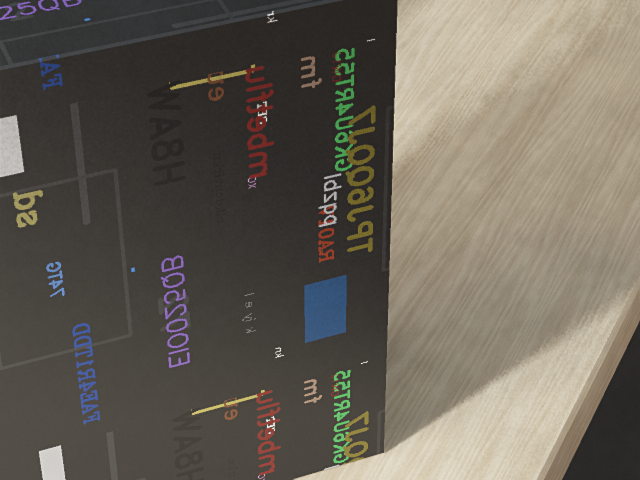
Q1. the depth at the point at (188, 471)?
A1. Somewhere near 23.6 inches.

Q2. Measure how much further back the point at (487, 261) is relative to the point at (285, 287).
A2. Estimated 6.3 inches.

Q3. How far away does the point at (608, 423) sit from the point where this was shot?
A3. 56.2 inches from the camera.

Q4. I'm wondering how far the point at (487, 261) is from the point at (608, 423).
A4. About 29.0 inches apart.

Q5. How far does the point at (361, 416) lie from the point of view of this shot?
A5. 24.3 inches or so.

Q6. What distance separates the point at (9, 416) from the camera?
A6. Roughly 21.8 inches.

